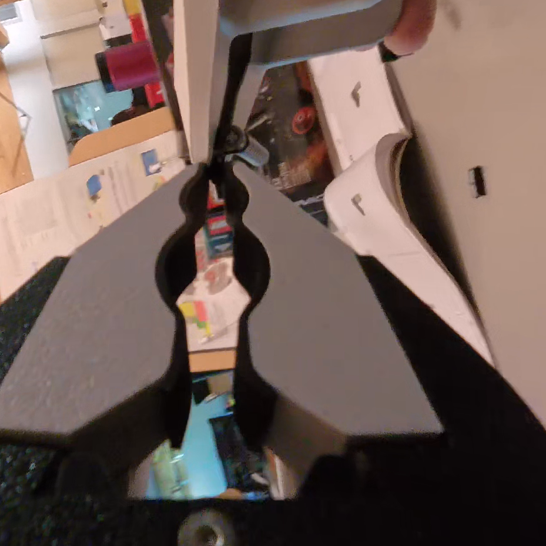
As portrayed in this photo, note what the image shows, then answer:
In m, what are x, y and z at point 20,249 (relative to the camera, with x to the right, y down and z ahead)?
(-0.397, -0.040, 0.690)

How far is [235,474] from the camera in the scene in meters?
2.462

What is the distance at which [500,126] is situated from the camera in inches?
9.25

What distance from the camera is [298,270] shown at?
0.312 feet

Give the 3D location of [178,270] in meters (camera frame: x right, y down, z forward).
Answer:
(-0.021, -0.001, 0.101)

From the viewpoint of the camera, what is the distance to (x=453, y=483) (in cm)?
6.6

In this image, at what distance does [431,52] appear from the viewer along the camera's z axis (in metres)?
0.265

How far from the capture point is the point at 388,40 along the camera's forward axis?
0.488 feet

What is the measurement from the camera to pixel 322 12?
0.397ft

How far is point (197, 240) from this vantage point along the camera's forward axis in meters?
0.573

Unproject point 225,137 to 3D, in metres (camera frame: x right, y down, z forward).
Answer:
(-0.016, -0.043, 0.142)

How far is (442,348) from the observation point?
83 mm
